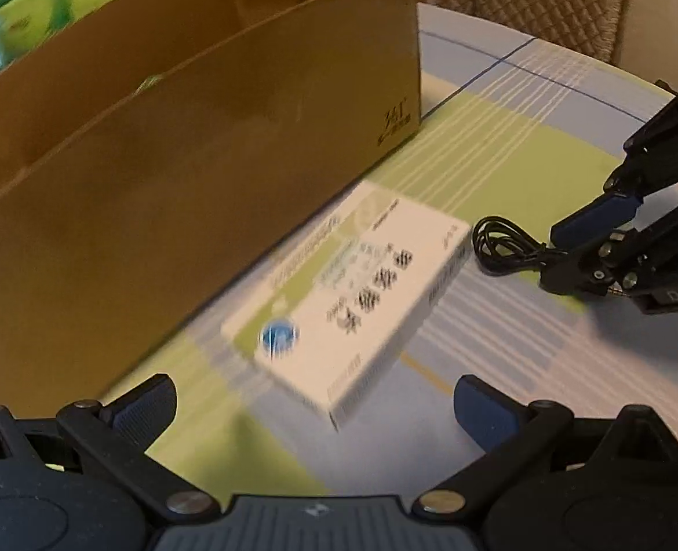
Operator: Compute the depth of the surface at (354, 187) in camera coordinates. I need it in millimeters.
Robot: 282mm.
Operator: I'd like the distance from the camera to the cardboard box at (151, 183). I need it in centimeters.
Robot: 16.7cm.
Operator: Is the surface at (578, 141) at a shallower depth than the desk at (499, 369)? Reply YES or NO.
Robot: NO.
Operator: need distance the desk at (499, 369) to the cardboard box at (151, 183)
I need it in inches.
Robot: 7.0in.
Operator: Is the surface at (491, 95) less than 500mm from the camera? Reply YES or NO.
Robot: YES.
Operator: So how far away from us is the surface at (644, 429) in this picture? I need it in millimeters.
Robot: 75mm.
